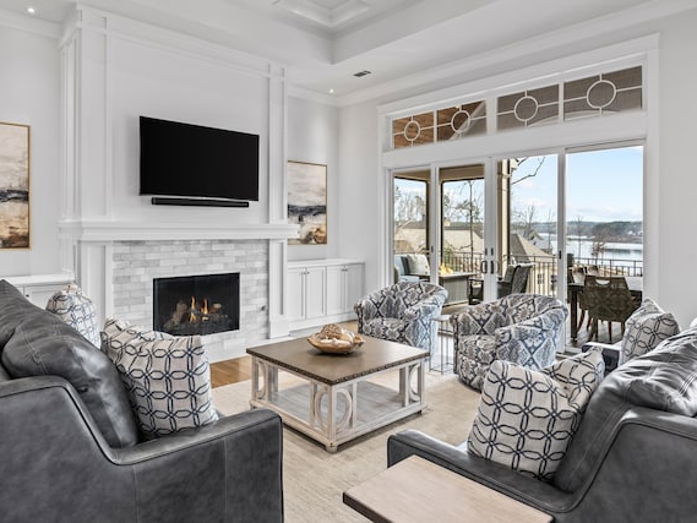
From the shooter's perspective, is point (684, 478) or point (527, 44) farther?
point (527, 44)

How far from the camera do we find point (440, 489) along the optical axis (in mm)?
1317

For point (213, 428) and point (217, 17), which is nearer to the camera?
point (213, 428)

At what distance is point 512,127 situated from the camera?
17.5 ft

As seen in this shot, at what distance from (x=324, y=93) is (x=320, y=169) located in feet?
3.43

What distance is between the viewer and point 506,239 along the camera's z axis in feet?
18.0

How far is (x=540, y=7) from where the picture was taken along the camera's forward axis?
4.27 metres

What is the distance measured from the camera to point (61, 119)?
181 inches

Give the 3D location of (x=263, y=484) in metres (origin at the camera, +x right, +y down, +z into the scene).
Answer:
(-0.31, 0.82, 1.80)

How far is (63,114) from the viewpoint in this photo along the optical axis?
456cm

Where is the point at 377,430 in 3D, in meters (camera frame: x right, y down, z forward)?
(0.19, 1.10, 3.20)

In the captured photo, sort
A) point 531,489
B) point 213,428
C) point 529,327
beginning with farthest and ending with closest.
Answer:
point 529,327 → point 213,428 → point 531,489

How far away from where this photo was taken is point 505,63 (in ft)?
17.3

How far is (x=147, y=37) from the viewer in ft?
15.1

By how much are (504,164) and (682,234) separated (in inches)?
74.8

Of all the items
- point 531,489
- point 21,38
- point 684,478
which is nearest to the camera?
point 684,478

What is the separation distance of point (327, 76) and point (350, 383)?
4384 millimetres

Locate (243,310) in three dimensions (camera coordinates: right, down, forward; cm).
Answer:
(-117, 54, 543)

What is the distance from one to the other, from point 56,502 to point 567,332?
4824mm

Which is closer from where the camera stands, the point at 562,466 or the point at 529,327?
the point at 562,466

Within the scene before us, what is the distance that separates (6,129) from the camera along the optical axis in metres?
4.35

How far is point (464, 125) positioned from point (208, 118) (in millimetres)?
2907

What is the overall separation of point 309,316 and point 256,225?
1618 mm
